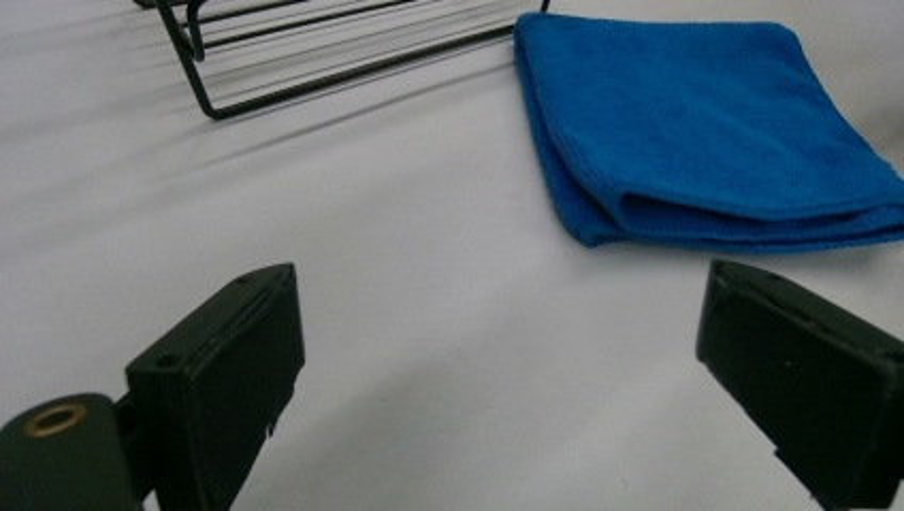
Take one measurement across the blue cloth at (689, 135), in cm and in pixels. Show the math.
Real size ~ 16.2 cm
Edges: (532, 129), (864, 142)
Apparent size = sqrt((864 - 532)**2 + (142 - 129)**2) = 332 px
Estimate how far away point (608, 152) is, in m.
0.192
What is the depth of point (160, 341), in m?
0.068
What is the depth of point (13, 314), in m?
0.142
